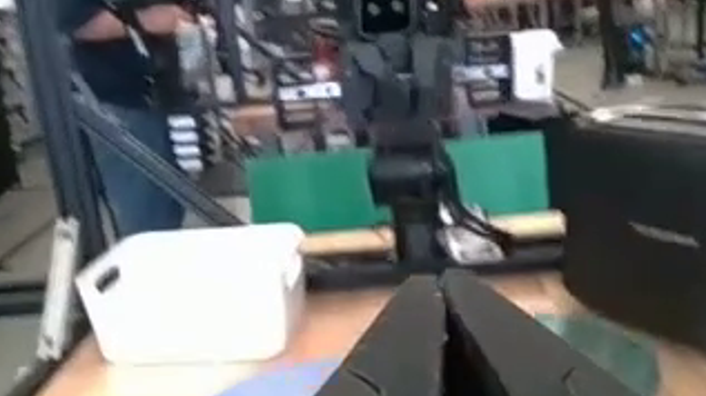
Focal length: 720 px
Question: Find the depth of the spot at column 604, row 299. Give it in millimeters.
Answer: 638mm

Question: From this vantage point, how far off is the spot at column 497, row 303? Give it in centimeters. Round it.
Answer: 9cm

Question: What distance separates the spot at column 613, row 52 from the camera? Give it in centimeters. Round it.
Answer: 460cm

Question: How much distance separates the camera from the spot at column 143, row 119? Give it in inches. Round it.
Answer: 82in

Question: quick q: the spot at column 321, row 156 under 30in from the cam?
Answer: no

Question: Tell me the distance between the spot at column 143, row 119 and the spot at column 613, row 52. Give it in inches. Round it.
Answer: 137in

